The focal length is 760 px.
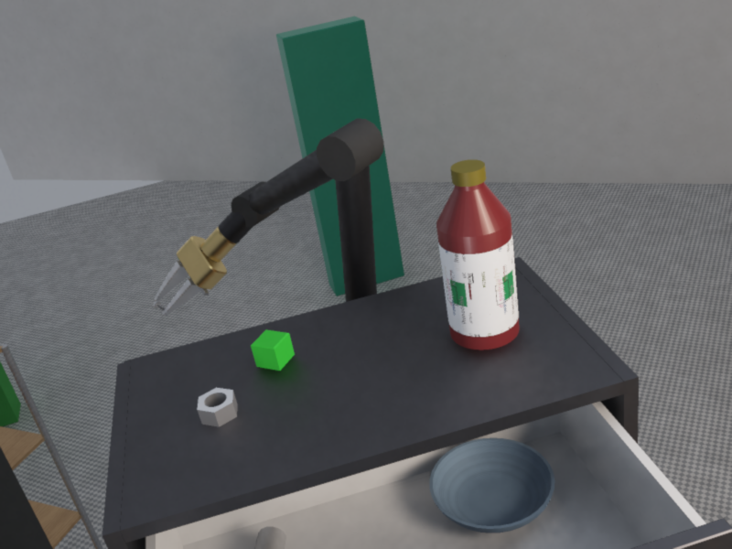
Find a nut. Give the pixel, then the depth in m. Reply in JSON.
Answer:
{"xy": [217, 407], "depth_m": 0.676}

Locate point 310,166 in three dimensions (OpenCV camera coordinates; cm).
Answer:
(-6.9, -13.4, 93.9)

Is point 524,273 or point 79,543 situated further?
point 79,543

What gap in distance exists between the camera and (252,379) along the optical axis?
28.93 inches

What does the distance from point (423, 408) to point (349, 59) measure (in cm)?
241.9

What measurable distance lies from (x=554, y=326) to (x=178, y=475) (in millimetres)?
370

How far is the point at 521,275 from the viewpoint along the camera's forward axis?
82.3 centimetres

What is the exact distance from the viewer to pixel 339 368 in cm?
72.7

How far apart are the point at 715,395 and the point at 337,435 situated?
6.839 feet

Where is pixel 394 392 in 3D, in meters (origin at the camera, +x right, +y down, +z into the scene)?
(0.026, 0.106, 0.682)

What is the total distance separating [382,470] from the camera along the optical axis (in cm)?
74.9

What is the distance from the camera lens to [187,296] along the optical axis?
1264 mm

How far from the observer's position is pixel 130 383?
30.00 inches

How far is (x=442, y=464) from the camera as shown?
73.4 centimetres

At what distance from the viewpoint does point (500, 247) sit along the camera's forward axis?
2.196 feet

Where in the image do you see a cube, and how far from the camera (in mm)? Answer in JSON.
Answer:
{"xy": [273, 349], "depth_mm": 727}

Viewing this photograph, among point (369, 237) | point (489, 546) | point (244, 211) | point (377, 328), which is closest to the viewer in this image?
point (489, 546)

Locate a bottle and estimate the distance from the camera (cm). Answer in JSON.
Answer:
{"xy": [478, 262], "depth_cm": 67.0}

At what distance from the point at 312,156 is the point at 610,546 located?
1.803 feet

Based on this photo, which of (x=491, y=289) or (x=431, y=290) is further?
(x=431, y=290)

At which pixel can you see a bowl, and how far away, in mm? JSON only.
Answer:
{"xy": [491, 485], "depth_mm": 728}
